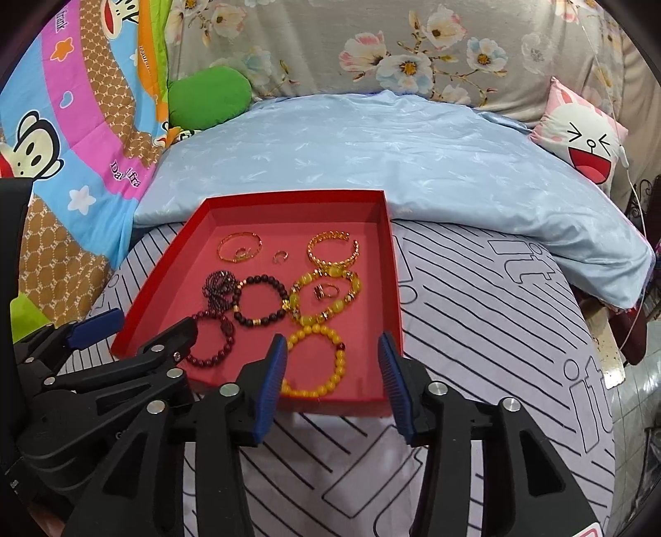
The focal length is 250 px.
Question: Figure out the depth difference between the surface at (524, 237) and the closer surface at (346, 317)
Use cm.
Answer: 7.2

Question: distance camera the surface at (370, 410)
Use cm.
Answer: 14.8

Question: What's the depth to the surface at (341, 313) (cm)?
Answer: 23.1

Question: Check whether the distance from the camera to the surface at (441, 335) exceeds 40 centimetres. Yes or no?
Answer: No.

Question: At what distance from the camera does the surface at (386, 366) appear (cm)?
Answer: 9.9

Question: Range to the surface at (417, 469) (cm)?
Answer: 13.5

